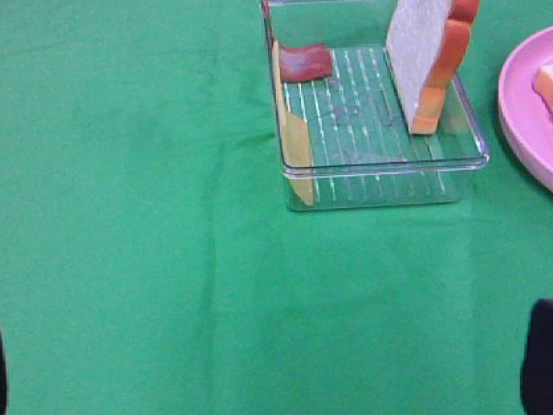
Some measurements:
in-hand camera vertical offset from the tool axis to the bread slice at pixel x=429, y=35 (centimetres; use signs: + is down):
-0.5
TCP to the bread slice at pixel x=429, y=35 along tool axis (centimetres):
34.6
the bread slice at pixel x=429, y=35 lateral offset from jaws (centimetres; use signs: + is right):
11.8
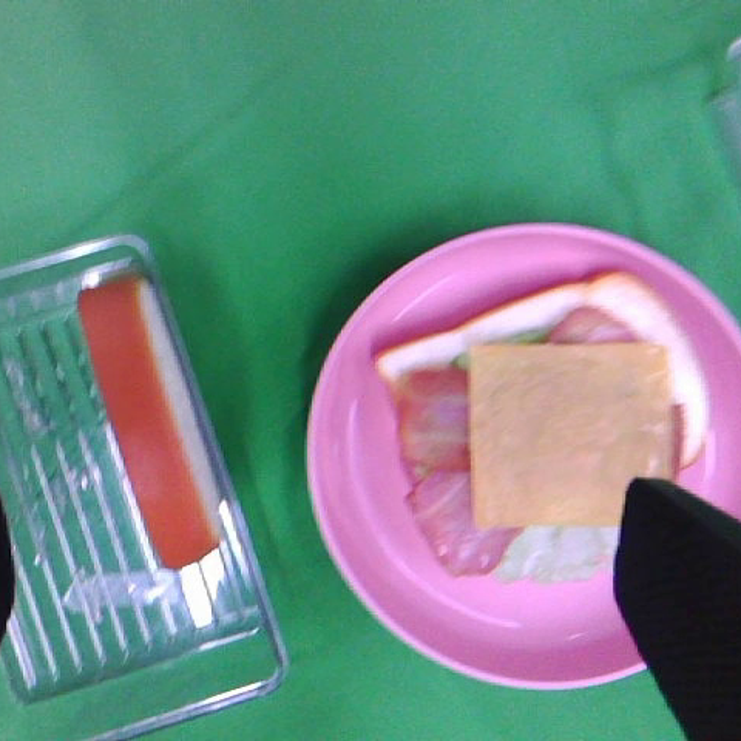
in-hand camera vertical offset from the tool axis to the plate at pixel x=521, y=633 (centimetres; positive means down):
17.7
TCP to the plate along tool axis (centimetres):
17.4
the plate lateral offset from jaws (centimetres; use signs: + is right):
9.7
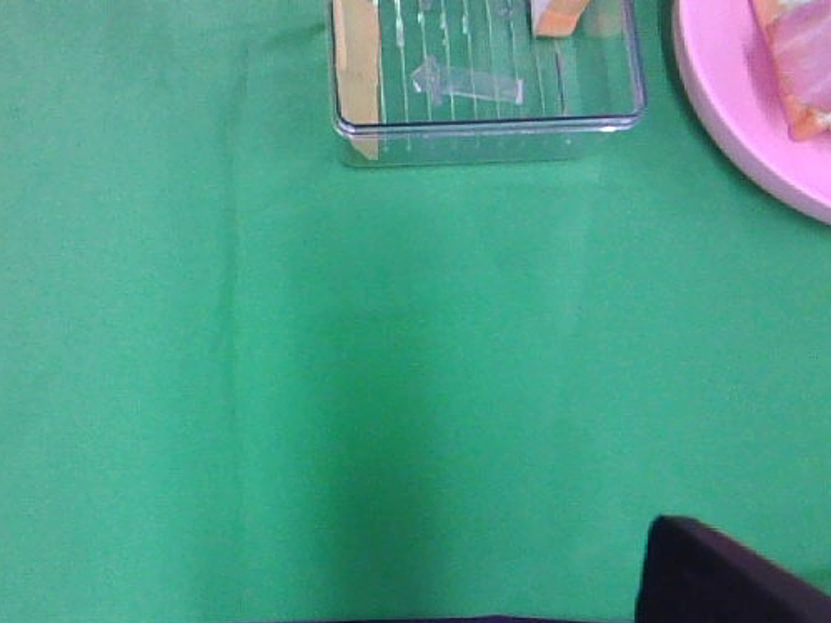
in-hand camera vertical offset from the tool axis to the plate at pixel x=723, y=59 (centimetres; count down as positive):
-6.7
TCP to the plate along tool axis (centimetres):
32.3
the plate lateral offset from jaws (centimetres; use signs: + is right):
20.4
